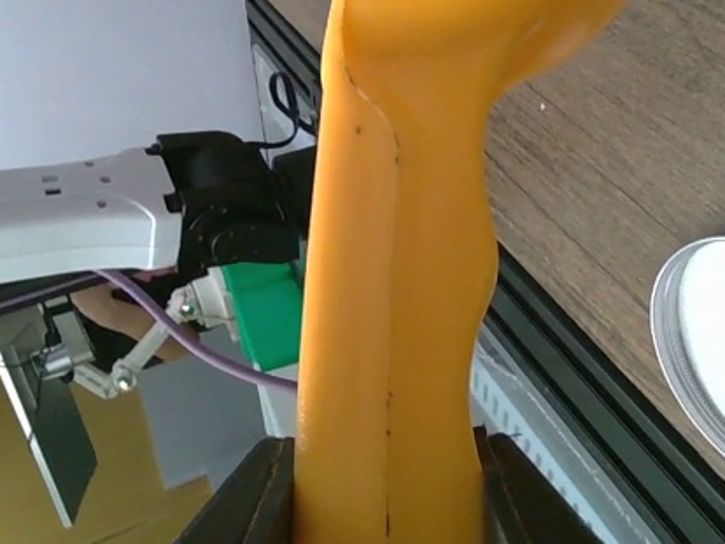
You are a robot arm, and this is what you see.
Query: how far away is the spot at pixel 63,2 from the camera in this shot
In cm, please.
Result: around 61 centimetres
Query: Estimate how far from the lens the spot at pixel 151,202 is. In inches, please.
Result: around 16 inches
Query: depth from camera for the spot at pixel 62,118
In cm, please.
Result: around 69 centimetres
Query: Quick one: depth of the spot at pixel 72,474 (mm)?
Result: around 1038 millimetres
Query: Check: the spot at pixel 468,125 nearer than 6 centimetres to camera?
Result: no
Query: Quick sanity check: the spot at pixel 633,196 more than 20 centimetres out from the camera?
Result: yes
